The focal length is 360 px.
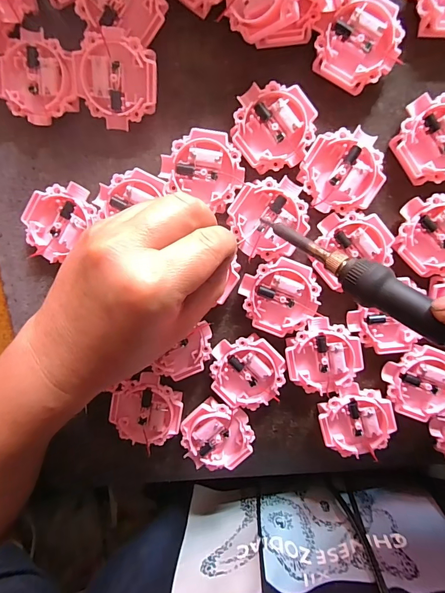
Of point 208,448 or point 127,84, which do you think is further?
point 208,448

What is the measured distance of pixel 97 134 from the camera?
247 mm

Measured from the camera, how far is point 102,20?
0.719ft

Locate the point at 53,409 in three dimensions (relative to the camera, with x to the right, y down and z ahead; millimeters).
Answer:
(-92, 62, 194)

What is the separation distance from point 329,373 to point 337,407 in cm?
2.6

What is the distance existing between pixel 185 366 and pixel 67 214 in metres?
0.14

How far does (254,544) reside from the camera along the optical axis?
26.4cm

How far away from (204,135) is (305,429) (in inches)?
8.92

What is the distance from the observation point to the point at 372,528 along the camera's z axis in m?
0.27

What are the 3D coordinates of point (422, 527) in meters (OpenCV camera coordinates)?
(0.145, 0.168, 0.260)

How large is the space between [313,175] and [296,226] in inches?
1.34

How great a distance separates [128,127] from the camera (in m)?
0.24

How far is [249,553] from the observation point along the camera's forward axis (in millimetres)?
258

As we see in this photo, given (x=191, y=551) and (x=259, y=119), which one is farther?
(x=191, y=551)

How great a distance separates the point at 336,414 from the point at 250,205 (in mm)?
162

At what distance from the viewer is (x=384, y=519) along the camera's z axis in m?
0.27

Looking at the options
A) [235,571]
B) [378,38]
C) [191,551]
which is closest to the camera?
[378,38]

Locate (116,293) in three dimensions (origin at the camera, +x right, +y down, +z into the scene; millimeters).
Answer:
(-48, -1, 161)

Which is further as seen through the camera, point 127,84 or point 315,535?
point 315,535

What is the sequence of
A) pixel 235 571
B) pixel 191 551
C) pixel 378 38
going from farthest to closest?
pixel 191 551
pixel 235 571
pixel 378 38

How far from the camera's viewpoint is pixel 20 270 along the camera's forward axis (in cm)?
26.8

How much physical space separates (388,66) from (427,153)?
0.199 feet

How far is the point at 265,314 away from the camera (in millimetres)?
255
